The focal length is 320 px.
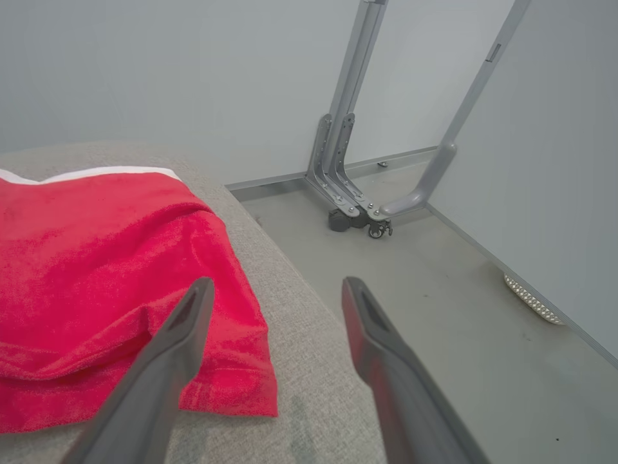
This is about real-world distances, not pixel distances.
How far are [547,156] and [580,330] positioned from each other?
34.5 cm

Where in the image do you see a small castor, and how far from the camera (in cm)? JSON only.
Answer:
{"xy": [377, 230], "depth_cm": 84.9}

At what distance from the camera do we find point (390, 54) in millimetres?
846

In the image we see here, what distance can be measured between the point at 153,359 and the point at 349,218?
78.4cm

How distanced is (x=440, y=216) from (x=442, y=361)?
0.39 metres

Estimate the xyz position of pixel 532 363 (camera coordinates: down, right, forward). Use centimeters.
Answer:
(27.6, 46.8, 68.9)

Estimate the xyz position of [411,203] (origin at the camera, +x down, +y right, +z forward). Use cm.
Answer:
(-7.2, 26.8, 88.5)

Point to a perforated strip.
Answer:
(532, 300)

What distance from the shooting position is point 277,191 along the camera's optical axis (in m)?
0.91

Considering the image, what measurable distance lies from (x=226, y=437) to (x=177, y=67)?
0.61 meters

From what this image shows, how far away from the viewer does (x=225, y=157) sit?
738mm

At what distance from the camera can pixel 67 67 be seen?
18.11 inches

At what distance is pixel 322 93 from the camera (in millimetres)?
797

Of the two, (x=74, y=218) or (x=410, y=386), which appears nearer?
(x=410, y=386)

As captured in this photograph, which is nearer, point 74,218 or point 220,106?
point 74,218

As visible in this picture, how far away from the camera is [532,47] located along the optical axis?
666 mm

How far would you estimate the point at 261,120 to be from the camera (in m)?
0.74

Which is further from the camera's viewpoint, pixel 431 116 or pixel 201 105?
pixel 431 116

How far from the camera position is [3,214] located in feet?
0.45

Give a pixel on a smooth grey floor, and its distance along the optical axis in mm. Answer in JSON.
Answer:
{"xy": [439, 309], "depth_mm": 739}
